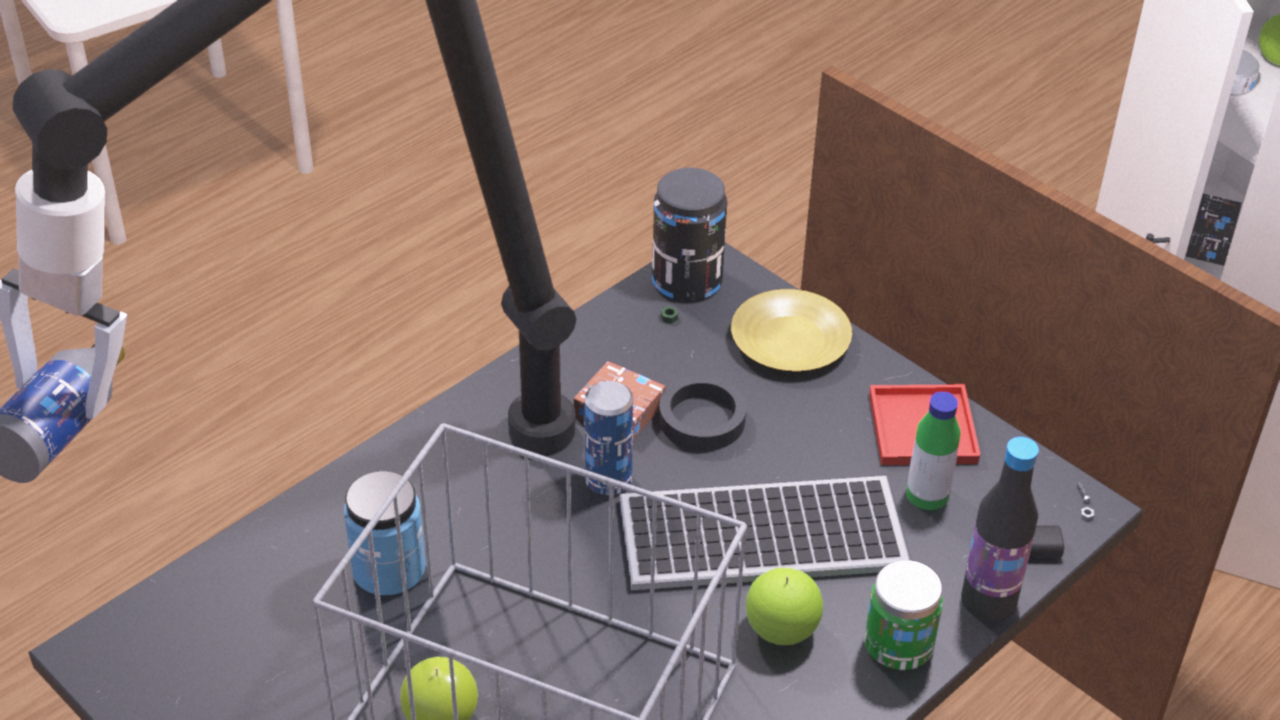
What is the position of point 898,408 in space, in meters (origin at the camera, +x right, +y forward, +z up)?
(0.303, 2.204, -0.057)

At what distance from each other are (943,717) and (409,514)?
1063mm

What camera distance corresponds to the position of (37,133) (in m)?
1.519

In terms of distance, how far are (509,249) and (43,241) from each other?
50.7cm

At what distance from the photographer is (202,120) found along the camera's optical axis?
145.16 inches

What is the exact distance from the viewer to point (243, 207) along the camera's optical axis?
3.491 metres

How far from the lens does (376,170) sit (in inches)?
140.92

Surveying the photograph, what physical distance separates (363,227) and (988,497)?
182.3 centimetres

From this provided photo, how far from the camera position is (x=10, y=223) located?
11.308 feet

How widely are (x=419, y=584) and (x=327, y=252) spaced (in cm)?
150.1

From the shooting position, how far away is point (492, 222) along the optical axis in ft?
6.299

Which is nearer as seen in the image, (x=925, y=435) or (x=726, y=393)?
(x=925, y=435)

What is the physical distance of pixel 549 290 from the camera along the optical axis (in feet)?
6.572

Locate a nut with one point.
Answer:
[669,315]

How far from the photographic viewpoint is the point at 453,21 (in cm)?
171.3

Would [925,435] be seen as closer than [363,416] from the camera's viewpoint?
Yes

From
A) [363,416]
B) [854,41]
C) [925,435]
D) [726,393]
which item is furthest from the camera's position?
[854,41]

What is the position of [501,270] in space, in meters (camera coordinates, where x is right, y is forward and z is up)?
(-0.249, 3.372, 0.161)
